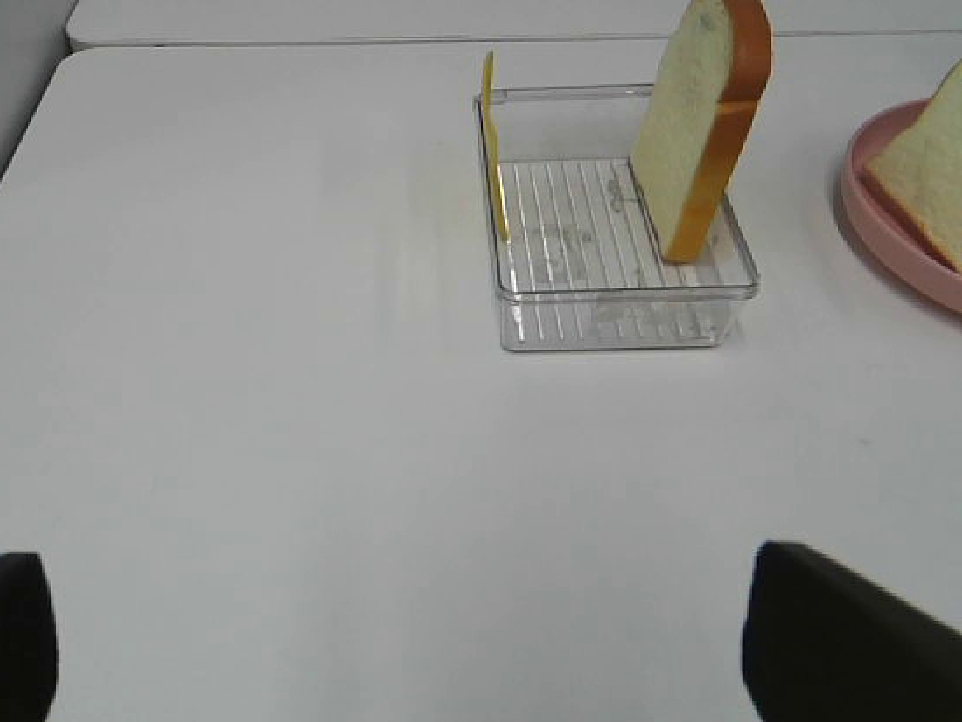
The left/right displacement of the slice near <714, 69> relative to the tool tip is 0.168 m right.
Relative to where the jaws point in the wrist view, the slice near <714, 69> is 0.064 m up.
